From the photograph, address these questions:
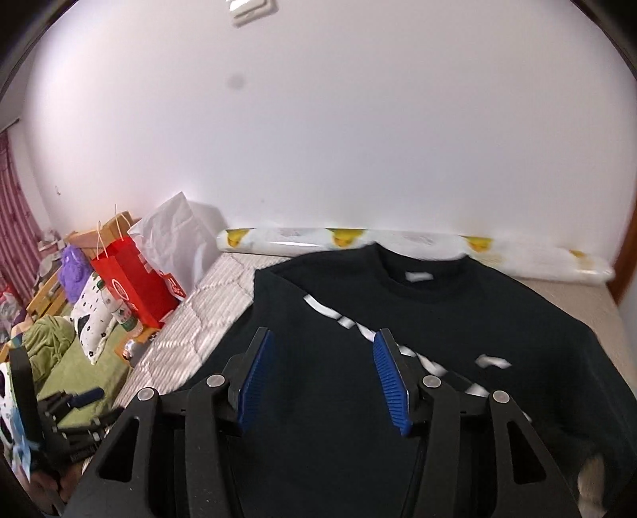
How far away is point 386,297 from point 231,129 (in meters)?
0.431

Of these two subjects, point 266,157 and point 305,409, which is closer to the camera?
point 305,409

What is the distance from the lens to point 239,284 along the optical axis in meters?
0.436

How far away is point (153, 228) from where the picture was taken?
45.9 cm

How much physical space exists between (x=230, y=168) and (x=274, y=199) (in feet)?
0.404

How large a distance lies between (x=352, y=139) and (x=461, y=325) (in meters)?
0.337

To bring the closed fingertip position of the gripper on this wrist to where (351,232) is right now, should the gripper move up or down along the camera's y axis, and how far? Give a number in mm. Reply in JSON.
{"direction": "up", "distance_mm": 105}

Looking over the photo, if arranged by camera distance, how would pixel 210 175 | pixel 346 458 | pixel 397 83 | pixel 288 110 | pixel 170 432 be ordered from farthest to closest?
pixel 210 175
pixel 288 110
pixel 397 83
pixel 346 458
pixel 170 432

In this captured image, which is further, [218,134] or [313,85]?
[218,134]

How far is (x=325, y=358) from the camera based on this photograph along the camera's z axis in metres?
0.279

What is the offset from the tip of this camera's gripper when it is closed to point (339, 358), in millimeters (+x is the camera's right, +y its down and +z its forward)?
(13, 65, 146)

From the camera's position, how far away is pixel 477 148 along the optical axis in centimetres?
32.5

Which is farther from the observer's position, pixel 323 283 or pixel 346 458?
pixel 323 283

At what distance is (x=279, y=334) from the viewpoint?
316 mm

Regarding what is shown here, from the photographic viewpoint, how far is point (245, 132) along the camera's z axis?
0.416m

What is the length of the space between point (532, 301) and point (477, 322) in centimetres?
11.0

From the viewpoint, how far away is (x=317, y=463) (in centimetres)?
18.3

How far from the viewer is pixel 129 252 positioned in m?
0.497

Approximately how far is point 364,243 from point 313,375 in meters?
0.242

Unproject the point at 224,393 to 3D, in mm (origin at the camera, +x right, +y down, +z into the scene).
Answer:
(-35, 41, 71)

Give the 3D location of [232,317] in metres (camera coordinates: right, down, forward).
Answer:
(-0.153, 0.075, 0.373)

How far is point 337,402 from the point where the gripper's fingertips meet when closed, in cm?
14.3

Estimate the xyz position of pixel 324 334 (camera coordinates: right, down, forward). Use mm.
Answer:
(-5, 81, 307)

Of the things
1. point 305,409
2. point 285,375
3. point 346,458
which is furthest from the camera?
point 285,375

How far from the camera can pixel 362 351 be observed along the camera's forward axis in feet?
0.912

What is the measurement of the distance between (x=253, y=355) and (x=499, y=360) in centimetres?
27.4

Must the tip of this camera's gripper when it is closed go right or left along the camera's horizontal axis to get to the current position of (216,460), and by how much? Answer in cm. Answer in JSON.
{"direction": "left", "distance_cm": 2.9}
